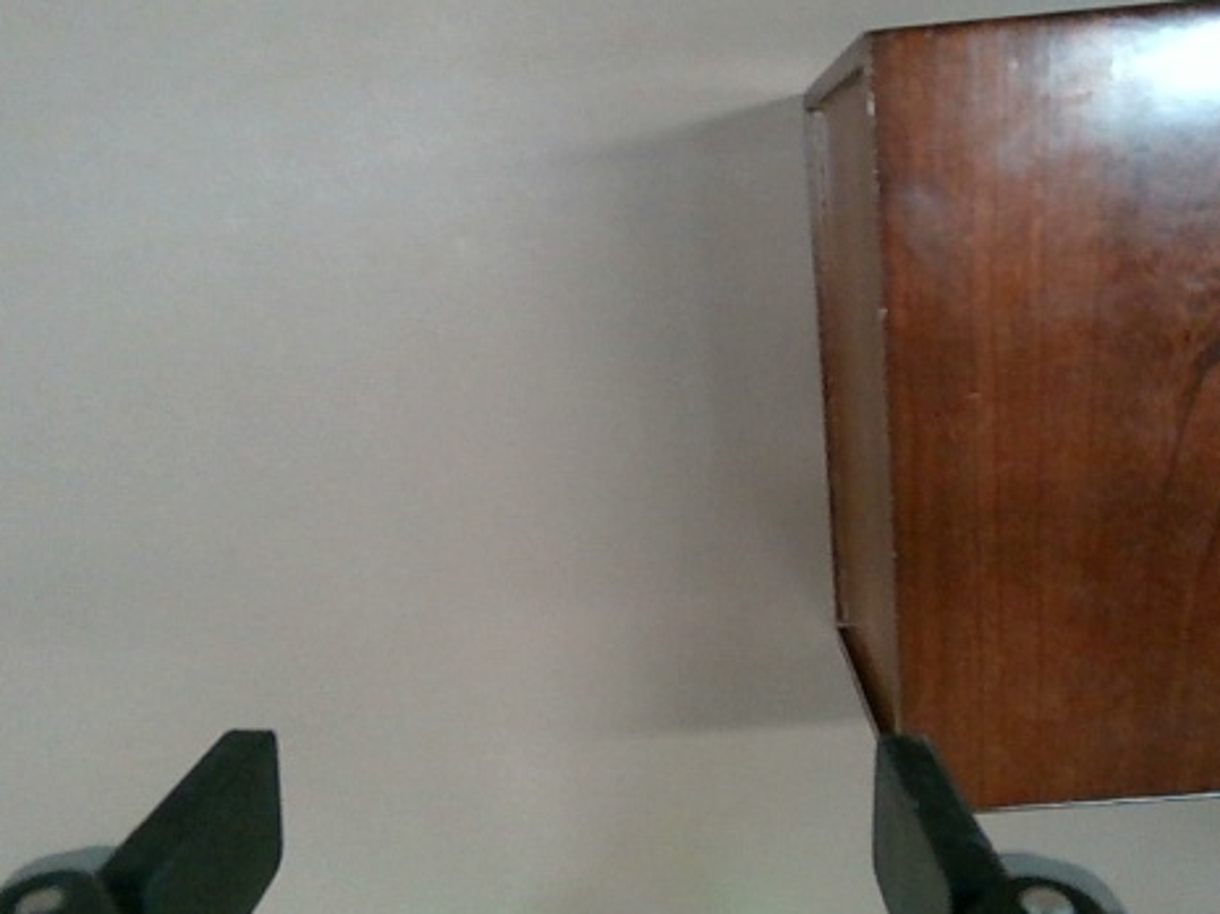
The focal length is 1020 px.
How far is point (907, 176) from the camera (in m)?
0.41
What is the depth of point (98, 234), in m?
0.64
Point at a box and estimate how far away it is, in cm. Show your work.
Pixel: (1153, 394)
Edges: (1133, 8), (1183, 792)
Size in the image = √((1183 - 1133)² + (792 - 8)²) = 786 px
Physical size ≈ 34.0 cm
Distance from the camera = focal length · physical size / size in the image = 1020 · 34.0 / 786 = 44.1 cm
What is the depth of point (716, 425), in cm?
64.9
